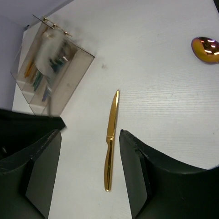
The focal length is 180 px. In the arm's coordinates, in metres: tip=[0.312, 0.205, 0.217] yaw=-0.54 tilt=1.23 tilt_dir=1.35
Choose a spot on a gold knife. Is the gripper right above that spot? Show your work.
Gold knife: pixel (111, 137)
Where the gripper would land: (175, 143)
Gap right in the image ≈ -0.130 m
Gap up in the image ≈ 0.019 m
Image right, in the arm's axes = (cos(yaw), sin(yaw)) = (cos(-0.54), sin(-0.54)) = (0.858, -0.514)
Image up, in the arm's axes = (-sin(yaw), cos(yaw)) = (0.514, 0.858)
Move = gap right · image right + gap up · image up = -0.130 · (0.858, -0.514) + 0.019 · (0.514, 0.858) = (-0.102, 0.083) m
Goal = tip + move = (0.312, 0.205) + (-0.102, 0.083) = (0.210, 0.288) m
Distance to move = √((-0.102)² + 0.083²) = 0.132 m
Lined up (within 0.02 m)? 0.132 ≥ 0.02, so no
